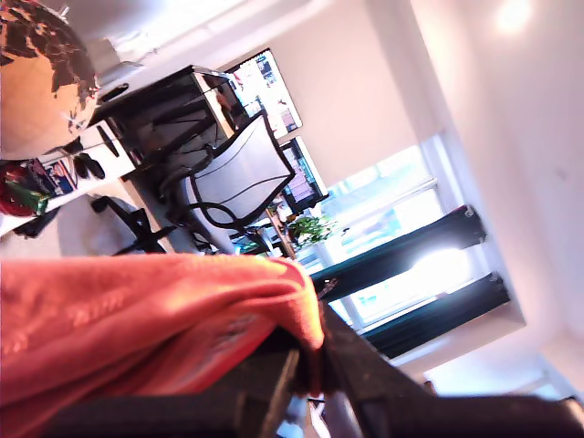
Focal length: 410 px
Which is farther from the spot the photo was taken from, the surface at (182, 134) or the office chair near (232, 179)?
the surface at (182, 134)
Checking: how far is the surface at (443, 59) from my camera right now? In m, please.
about 3.18 m
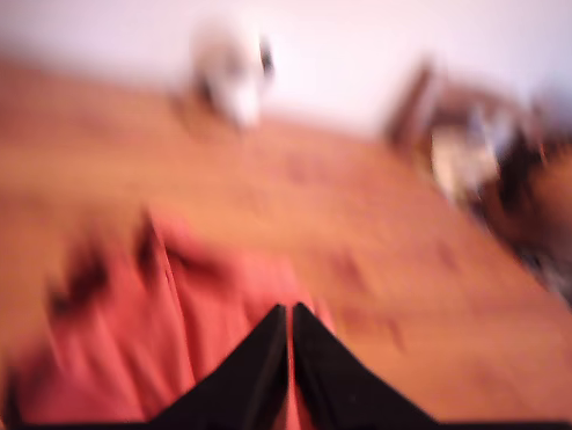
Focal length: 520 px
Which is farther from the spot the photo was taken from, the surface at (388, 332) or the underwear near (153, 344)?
the surface at (388, 332)
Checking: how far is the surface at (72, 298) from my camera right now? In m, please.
about 0.37 m
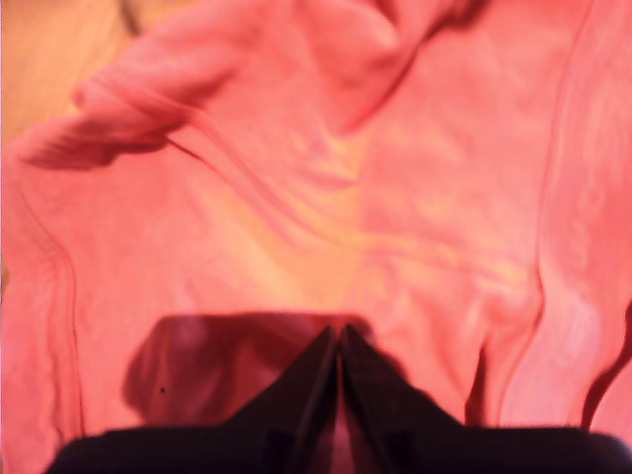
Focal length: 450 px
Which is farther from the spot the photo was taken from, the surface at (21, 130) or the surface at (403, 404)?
the surface at (21, 130)
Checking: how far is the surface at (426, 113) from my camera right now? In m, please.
about 0.16 m
